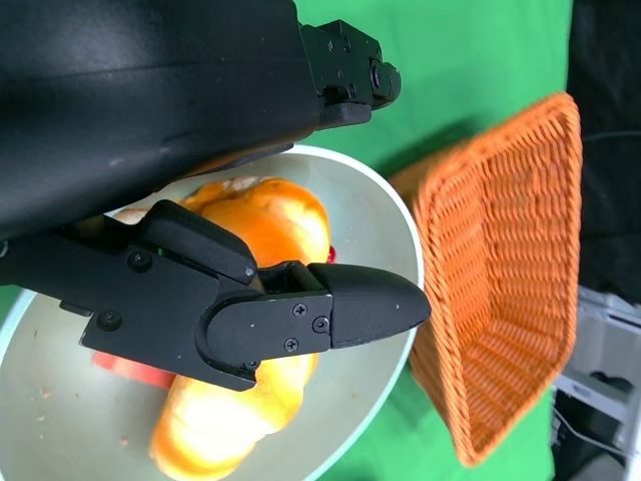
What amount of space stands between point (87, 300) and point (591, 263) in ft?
3.145

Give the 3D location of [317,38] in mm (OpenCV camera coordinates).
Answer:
(-3, -55, 106)

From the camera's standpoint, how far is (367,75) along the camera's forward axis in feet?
0.412

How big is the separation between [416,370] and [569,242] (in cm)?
18.4

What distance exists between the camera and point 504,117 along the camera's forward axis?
1.250 feet

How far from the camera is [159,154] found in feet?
0.193

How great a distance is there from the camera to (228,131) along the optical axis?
6.7cm

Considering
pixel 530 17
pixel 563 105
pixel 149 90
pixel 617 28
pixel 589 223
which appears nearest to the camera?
pixel 149 90

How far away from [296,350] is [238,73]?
59 millimetres

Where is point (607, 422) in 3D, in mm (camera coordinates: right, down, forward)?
(817, 528, 1131)

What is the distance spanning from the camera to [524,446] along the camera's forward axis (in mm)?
624

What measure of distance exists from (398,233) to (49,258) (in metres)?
0.160

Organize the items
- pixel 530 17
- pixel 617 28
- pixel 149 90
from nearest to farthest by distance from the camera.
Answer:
1. pixel 149 90
2. pixel 530 17
3. pixel 617 28

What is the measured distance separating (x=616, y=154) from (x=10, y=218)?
85.9 cm

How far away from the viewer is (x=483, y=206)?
15.05 inches

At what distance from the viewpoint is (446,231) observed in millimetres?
362

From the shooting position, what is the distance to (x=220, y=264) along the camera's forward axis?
87 millimetres

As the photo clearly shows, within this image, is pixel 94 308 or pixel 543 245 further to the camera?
pixel 543 245

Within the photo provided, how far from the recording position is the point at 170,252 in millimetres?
82

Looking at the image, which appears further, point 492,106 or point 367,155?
point 492,106

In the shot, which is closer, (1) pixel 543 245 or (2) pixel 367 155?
(2) pixel 367 155

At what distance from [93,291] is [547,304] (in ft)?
1.395

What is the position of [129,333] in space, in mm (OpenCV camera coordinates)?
(-40, 18, 78)
